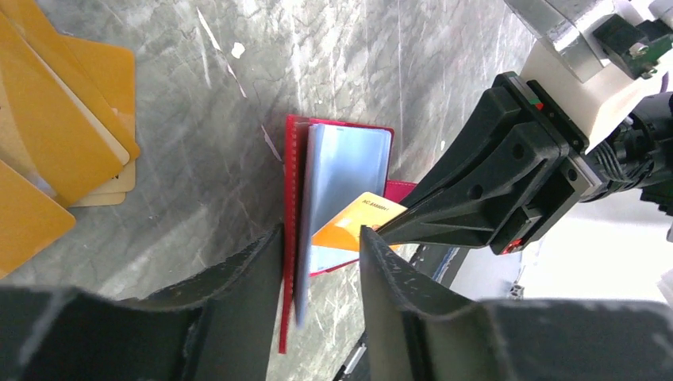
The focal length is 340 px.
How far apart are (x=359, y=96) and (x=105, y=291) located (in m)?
0.180

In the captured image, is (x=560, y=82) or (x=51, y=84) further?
(x=560, y=82)

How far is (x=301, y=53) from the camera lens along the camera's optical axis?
0.188 meters

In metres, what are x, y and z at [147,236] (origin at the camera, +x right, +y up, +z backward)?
(-0.081, -0.019, -0.147)

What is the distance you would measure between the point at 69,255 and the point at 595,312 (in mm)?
157

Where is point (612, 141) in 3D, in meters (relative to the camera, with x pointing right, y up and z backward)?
(0.155, 0.028, -0.189)

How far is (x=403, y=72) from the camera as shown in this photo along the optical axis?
0.266 metres

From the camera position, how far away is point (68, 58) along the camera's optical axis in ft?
0.370

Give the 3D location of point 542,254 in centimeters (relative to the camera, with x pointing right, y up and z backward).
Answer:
(57.3, -17.1, -94.2)

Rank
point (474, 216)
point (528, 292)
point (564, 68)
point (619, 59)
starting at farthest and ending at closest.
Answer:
1. point (528, 292)
2. point (474, 216)
3. point (564, 68)
4. point (619, 59)

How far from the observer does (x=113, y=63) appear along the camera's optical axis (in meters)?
0.123

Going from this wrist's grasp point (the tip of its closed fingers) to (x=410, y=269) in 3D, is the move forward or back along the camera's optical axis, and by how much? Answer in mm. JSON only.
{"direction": "back", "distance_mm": 55}

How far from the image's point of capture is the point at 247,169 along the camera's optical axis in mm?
178

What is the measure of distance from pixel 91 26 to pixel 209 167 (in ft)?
0.225

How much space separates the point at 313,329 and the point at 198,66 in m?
0.193

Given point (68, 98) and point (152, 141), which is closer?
point (68, 98)

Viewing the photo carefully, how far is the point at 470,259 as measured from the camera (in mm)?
494

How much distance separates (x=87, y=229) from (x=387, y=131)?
18.8cm

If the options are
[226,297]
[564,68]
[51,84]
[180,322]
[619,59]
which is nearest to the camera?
[180,322]

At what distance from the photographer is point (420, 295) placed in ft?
0.248

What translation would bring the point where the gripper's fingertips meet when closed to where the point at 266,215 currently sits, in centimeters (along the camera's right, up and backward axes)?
(-3.3, 0.4, -4.6)

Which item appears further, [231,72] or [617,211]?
[617,211]

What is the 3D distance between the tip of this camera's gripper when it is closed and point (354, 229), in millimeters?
73

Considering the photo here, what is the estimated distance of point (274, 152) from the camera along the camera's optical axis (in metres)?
0.190

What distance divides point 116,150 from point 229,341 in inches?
3.75

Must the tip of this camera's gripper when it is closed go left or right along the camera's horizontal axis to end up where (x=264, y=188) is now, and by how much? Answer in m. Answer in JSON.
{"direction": "left", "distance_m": 0.033}

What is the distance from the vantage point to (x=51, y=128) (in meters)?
0.112
